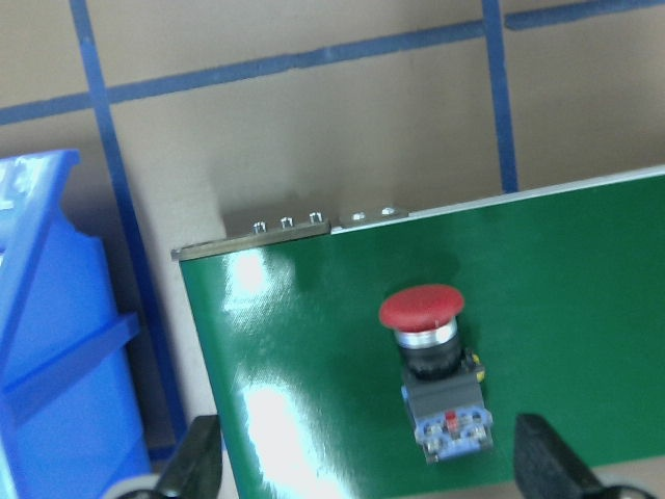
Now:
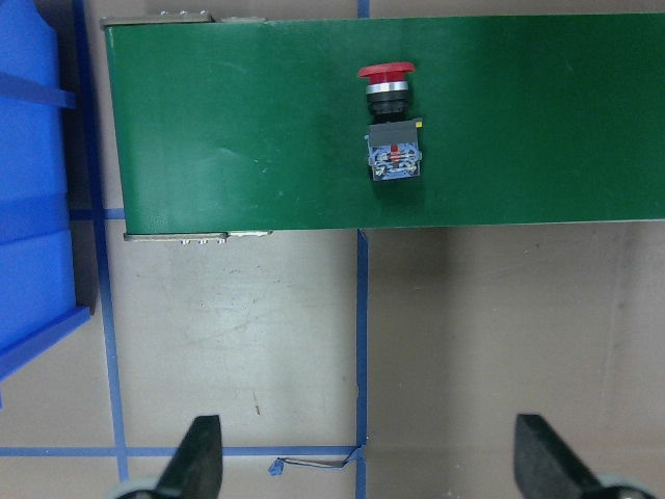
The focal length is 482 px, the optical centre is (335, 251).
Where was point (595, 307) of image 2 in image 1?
out of view
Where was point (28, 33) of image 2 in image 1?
[73, 272]
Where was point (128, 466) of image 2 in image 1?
out of view
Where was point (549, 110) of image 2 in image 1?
out of view
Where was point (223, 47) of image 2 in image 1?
[349, 260]
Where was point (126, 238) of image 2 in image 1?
out of view
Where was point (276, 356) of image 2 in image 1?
out of view
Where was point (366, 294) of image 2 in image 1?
out of view
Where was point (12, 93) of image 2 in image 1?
[70, 378]
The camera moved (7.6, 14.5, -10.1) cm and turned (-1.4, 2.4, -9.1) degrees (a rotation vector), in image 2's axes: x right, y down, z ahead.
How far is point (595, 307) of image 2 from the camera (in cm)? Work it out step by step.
Same point in image 1: out of view, so can't triangulate
Depth ≈ 45.6 cm
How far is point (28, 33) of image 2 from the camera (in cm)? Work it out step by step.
Same point in image 1: (73, 272)
Lens distortion: small
With the camera's turn undone = (73, 272) rotated by (1.4, -2.4, 9.1) degrees = (47, 216)
Parallax in y = 216 - 33 = 183 px
Pixels from centre = 216 - 251 = -35 px
Depth = (focal length · move down - pixels from centre · move ahead) / parallax = (482 · 14.5 - (-35) · (-10.1)) / 183 = (6989 - 353.5) / 183 = 6635.5 / 183 = 36.3 cm
